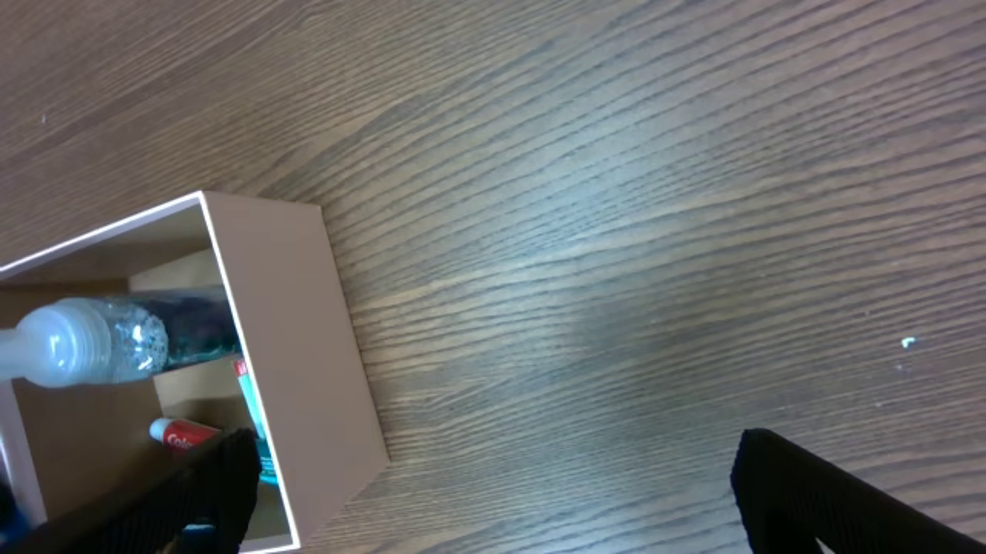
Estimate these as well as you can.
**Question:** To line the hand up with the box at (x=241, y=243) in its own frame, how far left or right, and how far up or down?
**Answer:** Left: 13.3 centimeters, down: 2.4 centimeters.

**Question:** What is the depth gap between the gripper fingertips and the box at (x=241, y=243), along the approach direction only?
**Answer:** Roughly 17.5 centimeters.

